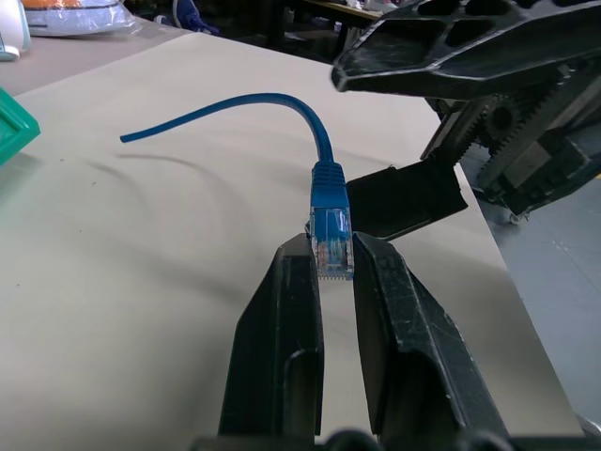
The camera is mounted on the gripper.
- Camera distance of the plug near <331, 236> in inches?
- It's roughly 3.7 in from the lens.
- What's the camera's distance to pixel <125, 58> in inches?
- Roughly 16.4 in from the viewpoint.
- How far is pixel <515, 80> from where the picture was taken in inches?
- Approximately 3.0 in.
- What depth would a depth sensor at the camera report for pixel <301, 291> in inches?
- 2.8 in.
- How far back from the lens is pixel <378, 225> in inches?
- It's roughly 5.5 in from the lens.
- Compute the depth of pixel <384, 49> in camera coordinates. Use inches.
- 2.9 in from the camera.
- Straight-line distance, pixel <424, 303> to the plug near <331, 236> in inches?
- Roughly 1.3 in in a straight line.
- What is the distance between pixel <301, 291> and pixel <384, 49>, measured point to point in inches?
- It's about 2.0 in.
